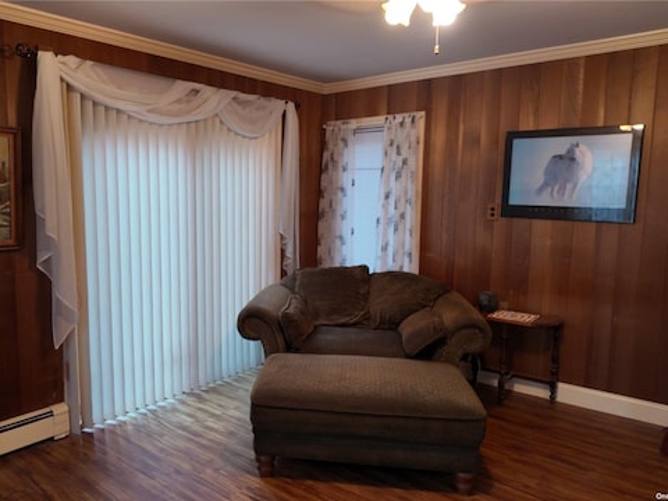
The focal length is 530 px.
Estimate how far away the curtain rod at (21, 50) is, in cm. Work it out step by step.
Edge pixels: (0, 49), (38, 51)
Real span ≈ 20.2 cm
Span in pixels = √((38 - 0)² + (51 - 49)²) = 38 px
Distance = focal length × real span / span in pixels = 530 × 20.2 / 38 = 281.7 cm
